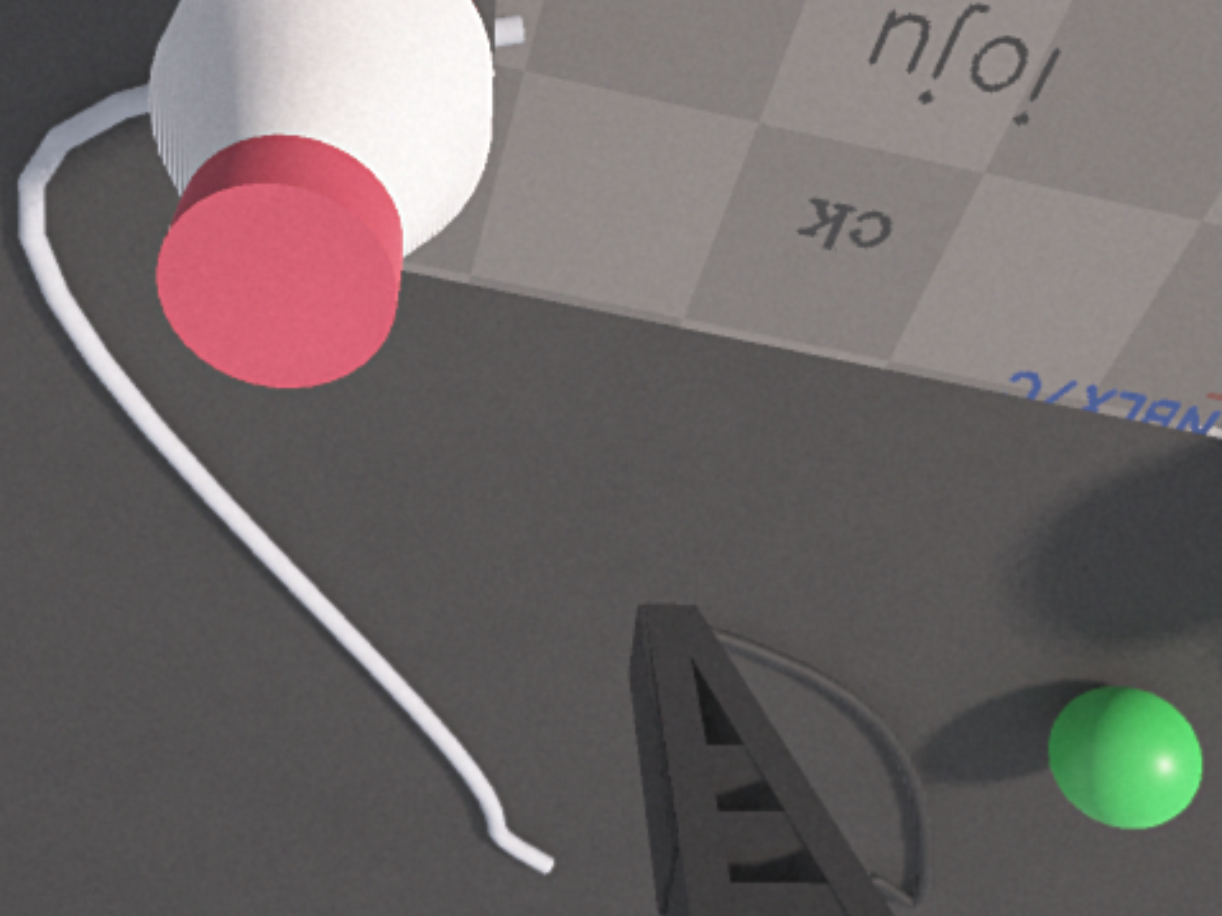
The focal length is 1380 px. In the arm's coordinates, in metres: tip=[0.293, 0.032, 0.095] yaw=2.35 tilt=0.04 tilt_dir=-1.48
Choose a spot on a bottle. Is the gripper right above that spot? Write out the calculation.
Bottle: at (327, 85)
Where the gripper would land: (343, 328)
Error right in the picture ≈ -0.004 m
Error up in the picture ≈ 0.020 m
Picture right, in the arm's axes = (cos(yaw), sin(yaw)) = (cos(2.35), sin(2.35)) = (-0.703, 0.711)
Picture up, in the arm's axes = (-sin(yaw), cos(yaw)) = (-0.711, -0.703)
Move = error right × picture right + error up × picture up = -0.004 × (-0.703, 0.711) + 0.020 × (-0.711, -0.703) = (-0.011, -0.017) m
New position = tip + move = (0.293, 0.032) + (-0.011, -0.017) = (0.282, 0.015) m
Distance to move = √((-0.011)² + (-0.017)²) = 0.02025 m
Lined up (within 0.02 m)? 0.02025 ≥ 0.02, so no
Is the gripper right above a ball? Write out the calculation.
Ball: at (1126, 756)
Where the gripper would land: (343, 328)
Error right in the picture ≈ 0.211 m
Error up in the picture ≈ -0.231 m
Picture right, in the arm's axes = (cos(yaw), sin(yaw)) = (cos(2.35), sin(2.35)) = (-0.703, 0.711)
Picture up, in the arm's axes = (-sin(yaw), cos(yaw)) = (-0.711, -0.703)
Move = error right × picture right + error up × picture up = 0.211 × (-0.703, 0.711) + (-0.231) × (-0.711, -0.703) = (0.016, 0.312) m
New position = tip + move = (0.293, 0.032) + (0.016, 0.312) = (0.309, 0.344) m
Distance to move = √(0.016² + 0.312²) = 0.312 m
Lined up (within 0.02 m)? 0.312 ≥ 0.02, so no
